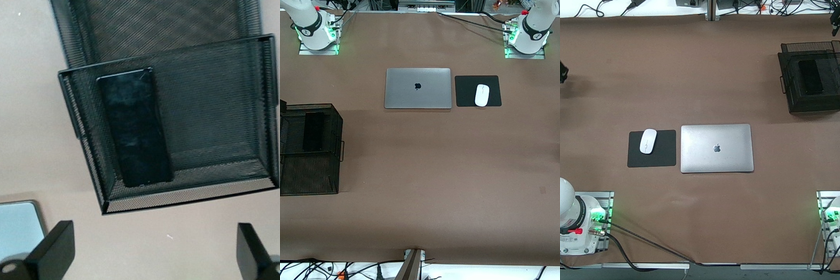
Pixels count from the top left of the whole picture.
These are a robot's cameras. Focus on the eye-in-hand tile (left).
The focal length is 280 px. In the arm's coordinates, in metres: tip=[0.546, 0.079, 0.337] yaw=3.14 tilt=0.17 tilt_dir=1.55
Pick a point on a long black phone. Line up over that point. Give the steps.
Long black phone: pixel (134, 127)
Spot straight below the gripper: (166, 131)
Offset right in the image ≈ -0.041 m
Offset up in the image ≈ 0.007 m
Image right, in the arm's axes = (cos(yaw), sin(yaw)) = (cos(3.14), sin(3.14)) = (-1.000, 0.002)
Image up, in the arm's axes = (-sin(yaw), cos(yaw)) = (-0.002, -1.000)
Move = offset right × image right + offset up × image up = -0.041 × (-1.000, 0.002) + 0.007 × (-0.002, -1.000) = (0.041, -0.007) m
Goal = tip + move = (0.546, 0.079) + (0.041, -0.007) = (0.587, 0.072) m
Distance to move = √(0.041² + (-0.007)²) = 0.042 m
Lined up already (within 0.02 m)? 0.042 ≥ 0.02, so no
